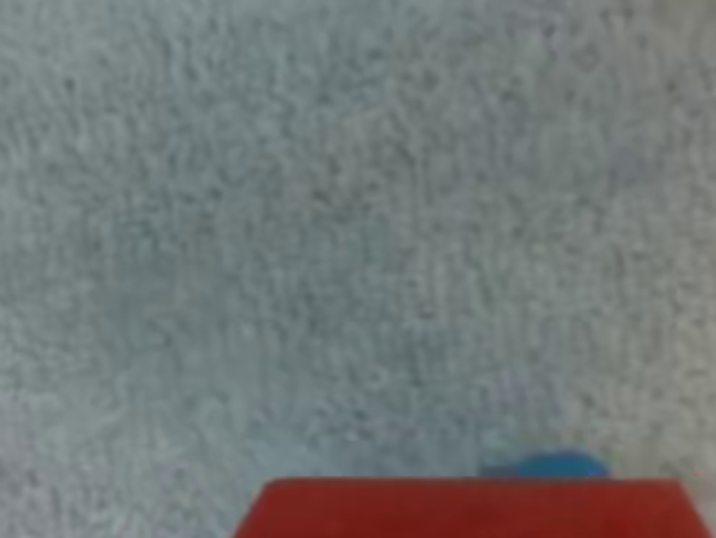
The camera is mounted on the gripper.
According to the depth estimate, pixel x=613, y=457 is 7 in from the camera.
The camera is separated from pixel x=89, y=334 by 7 in.
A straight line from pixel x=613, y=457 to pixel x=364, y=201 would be 2 in long.
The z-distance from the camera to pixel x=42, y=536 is 7 in.
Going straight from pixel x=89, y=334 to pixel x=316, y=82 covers 2 in.
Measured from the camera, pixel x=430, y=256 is 7 in away.
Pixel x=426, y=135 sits 8 in from the camera.
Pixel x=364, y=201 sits 7 in from the camera.
